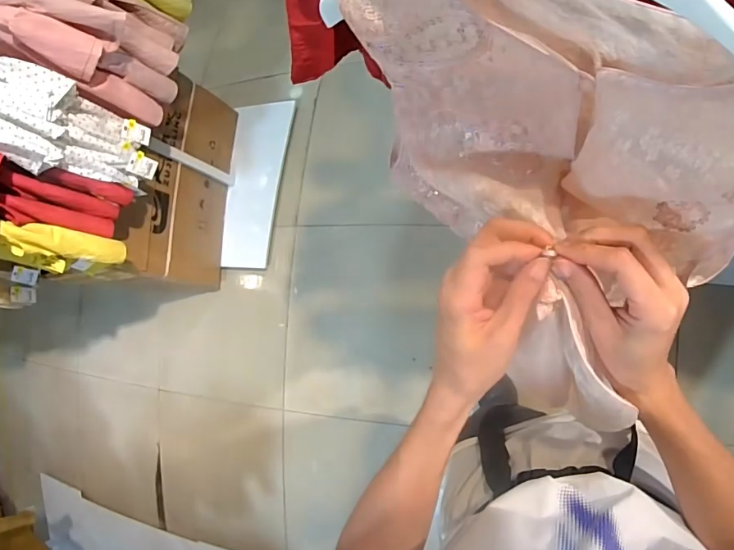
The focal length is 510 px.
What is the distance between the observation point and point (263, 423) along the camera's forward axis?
1.675 m

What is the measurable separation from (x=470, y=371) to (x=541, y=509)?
15.5cm

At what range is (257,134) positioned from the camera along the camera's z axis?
183.4 cm

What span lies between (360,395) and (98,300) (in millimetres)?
1329

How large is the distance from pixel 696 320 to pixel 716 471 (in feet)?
3.872

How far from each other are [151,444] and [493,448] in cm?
175.5

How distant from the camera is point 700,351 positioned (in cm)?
121.8

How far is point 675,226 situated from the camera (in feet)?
1.068

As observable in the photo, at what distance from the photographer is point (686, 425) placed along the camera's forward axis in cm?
30.2

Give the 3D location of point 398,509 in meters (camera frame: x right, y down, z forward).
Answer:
(0.018, 0.182, 0.366)

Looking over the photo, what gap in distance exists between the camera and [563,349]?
1.115 feet

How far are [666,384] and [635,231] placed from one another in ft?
0.389

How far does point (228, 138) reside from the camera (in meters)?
1.822

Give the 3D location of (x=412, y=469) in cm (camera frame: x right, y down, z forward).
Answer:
(3.0, 14.4, 35.7)

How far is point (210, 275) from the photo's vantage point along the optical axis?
1.725 meters

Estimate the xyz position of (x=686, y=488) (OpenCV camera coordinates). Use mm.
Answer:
(244, 168, 311)

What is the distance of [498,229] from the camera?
0.323 metres
